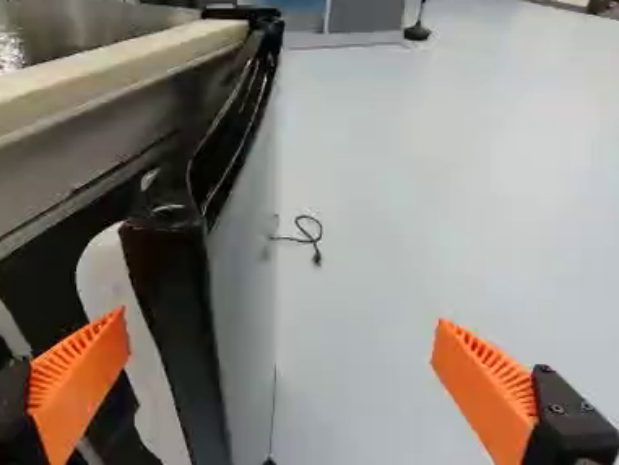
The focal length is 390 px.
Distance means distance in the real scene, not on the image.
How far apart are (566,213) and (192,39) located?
5.963ft

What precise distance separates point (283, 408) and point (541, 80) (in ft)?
11.728

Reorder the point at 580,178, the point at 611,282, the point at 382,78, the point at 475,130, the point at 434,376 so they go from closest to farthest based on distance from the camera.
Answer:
the point at 434,376
the point at 611,282
the point at 580,178
the point at 475,130
the point at 382,78

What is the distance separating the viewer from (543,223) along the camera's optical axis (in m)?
1.666

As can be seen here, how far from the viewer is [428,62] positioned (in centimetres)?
362.7

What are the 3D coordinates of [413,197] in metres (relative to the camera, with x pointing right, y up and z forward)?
(0.459, 0.152, 1.763)

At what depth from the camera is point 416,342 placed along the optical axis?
1.121 m

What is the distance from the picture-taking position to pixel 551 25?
220.81 inches

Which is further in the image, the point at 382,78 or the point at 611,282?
the point at 382,78

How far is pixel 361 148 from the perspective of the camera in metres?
2.140

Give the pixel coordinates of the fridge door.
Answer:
(241, 301)

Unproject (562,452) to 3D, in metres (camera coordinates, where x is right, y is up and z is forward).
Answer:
(0.072, -0.063, 0.113)

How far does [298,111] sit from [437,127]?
0.875 m

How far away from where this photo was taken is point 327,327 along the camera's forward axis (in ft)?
3.721

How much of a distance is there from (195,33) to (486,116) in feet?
8.589

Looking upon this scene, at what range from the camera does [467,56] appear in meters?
3.927

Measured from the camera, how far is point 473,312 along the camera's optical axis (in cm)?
123.7

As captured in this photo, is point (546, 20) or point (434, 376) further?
point (546, 20)
